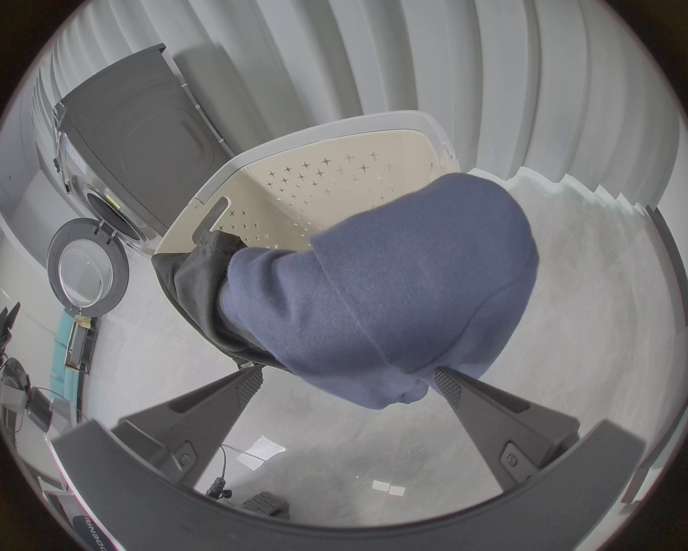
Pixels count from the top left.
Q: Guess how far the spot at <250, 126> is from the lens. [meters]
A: about 0.553 m
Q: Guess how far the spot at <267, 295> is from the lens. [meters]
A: about 0.077 m
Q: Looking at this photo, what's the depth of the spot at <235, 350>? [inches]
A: about 6.5 in
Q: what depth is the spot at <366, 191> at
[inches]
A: about 12.0 in
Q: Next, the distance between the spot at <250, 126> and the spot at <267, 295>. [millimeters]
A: about 822 mm
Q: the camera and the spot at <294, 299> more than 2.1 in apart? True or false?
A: true
